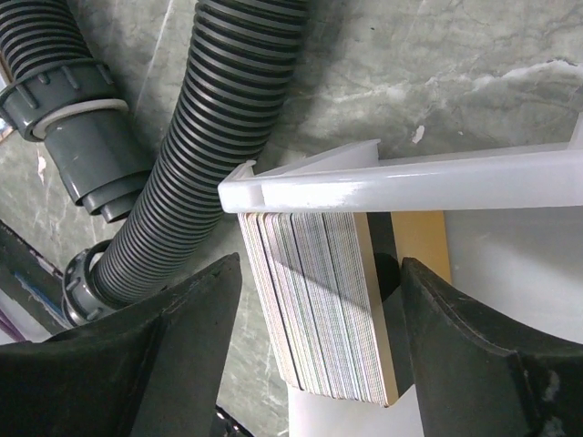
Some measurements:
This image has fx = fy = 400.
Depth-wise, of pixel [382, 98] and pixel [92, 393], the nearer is pixel [92, 393].
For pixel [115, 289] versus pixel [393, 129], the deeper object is pixel [115, 289].
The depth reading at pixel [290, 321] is 16.1cm.
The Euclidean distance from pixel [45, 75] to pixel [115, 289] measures 13.6cm.
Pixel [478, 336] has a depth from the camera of 7.3cm.
